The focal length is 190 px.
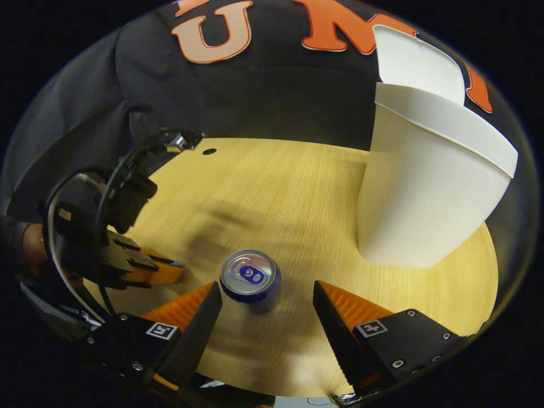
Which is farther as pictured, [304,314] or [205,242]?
[205,242]

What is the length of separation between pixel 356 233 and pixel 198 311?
33.0cm

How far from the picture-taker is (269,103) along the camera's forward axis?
0.52 meters

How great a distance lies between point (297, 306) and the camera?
245mm

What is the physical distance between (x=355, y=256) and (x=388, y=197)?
16.0cm

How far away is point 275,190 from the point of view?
1.486ft

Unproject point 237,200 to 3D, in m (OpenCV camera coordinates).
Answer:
(-0.083, -0.010, 0.434)

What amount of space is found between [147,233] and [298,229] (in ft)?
1.20

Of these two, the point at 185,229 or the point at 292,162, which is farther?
the point at 292,162

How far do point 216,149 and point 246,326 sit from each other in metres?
0.63

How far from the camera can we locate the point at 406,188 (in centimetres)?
15.8

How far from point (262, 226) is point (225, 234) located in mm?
79

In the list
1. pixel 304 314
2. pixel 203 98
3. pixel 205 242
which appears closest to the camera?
pixel 304 314

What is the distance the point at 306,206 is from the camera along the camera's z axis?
0.41m

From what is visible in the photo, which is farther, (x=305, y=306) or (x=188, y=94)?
(x=188, y=94)

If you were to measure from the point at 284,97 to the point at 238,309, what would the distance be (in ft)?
2.07

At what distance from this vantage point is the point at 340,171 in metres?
0.49

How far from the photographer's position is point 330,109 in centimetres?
47.6

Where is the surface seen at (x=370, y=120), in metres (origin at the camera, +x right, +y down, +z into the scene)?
(0.318, -0.305, 0.461)

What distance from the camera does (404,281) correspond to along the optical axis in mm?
249

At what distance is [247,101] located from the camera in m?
0.52

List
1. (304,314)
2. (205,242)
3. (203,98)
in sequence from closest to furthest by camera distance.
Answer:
(304,314), (205,242), (203,98)

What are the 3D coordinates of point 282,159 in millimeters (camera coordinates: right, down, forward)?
(34, -158, 551)
